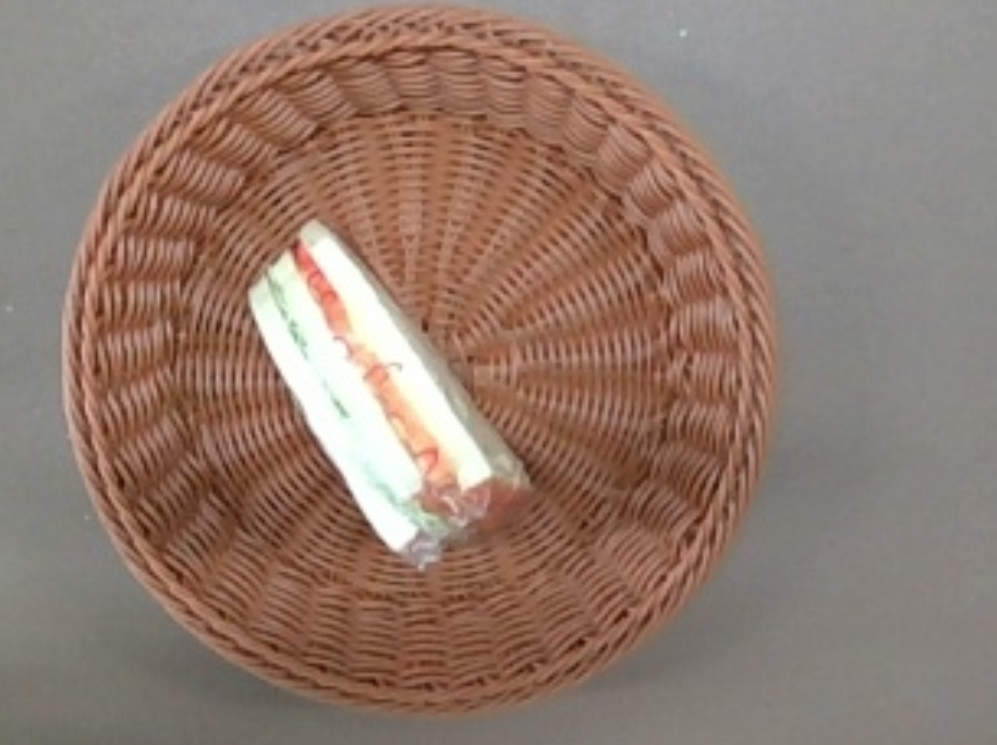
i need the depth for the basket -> 547 millimeters.
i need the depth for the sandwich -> 482 millimeters.
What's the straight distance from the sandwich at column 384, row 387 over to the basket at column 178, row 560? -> 135 millimeters.
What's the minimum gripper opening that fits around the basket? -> 291 millimeters.
